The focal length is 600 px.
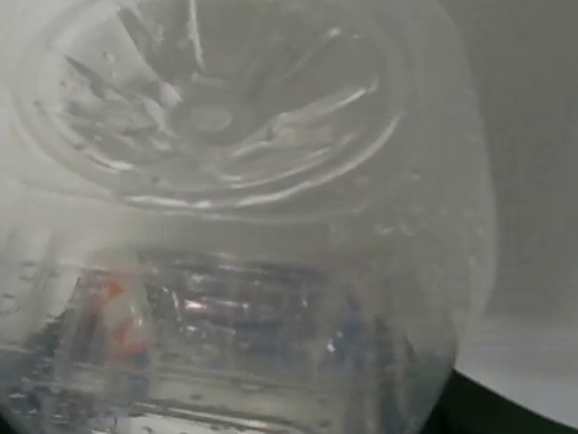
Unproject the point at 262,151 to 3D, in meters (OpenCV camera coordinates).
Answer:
(-0.006, -0.014, 0.131)

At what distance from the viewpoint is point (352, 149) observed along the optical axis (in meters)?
0.128

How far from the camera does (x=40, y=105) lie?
0.133 metres

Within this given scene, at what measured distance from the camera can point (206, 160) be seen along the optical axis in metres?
0.135

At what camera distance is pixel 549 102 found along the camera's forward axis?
112 mm

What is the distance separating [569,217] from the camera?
129 mm

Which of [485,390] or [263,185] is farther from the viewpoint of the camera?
[263,185]

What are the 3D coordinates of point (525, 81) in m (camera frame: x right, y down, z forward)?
(0.042, -0.024, 0.110)

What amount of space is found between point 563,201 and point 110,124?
0.099 m

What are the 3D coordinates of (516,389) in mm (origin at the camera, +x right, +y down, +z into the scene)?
(67, 51, 176)

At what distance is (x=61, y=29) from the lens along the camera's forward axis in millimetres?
120

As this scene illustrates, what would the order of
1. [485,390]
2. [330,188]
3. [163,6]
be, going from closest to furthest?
[485,390]
[163,6]
[330,188]

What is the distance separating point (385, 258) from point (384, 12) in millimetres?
60

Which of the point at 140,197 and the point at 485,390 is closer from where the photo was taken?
the point at 485,390

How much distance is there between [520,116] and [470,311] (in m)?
0.059

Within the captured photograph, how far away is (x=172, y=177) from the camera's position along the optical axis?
5.50 inches

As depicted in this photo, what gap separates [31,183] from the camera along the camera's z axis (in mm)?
148

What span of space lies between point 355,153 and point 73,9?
64 millimetres

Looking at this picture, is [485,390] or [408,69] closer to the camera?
[485,390]

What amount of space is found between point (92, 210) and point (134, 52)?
1.84 inches

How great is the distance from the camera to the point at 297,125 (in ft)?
0.412

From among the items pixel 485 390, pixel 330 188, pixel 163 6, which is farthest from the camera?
pixel 330 188

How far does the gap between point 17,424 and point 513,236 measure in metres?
0.108
